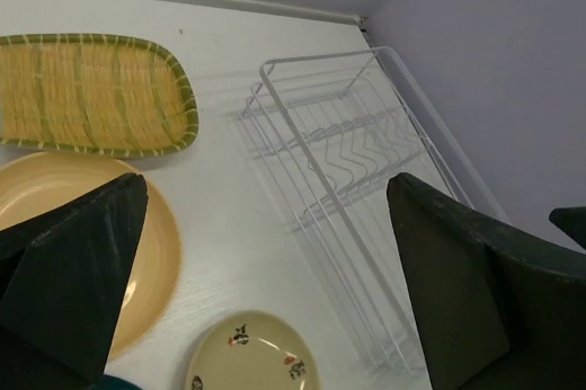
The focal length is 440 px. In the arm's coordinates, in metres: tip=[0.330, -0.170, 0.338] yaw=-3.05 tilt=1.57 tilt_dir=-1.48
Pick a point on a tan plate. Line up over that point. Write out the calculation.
Tan plate: at (251, 352)
Where the gripper would land: (70, 358)
Gap right in the image ≈ 0.173 m
Gap up in the image ≈ 0.025 m
Image right, in the arm's axes = (cos(yaw), sin(yaw)) = (cos(-3.05), sin(-3.05)) = (-0.996, -0.091)
Image up, in the arm's axes = (-sin(yaw), cos(yaw)) = (0.091, -0.996)
Move = gap right × image right + gap up × image up = 0.173 × (-0.996, -0.091) + 0.025 × (0.091, -0.996) = (-0.170, -0.041) m
New position = tip + move = (0.330, -0.170) + (-0.170, -0.041) = (0.160, -0.211) m
Length of the move = √((-0.170)² + (-0.041)²) = 0.175 m
Already lined up (within 0.02 m)? 0.175 ≥ 0.02, so no
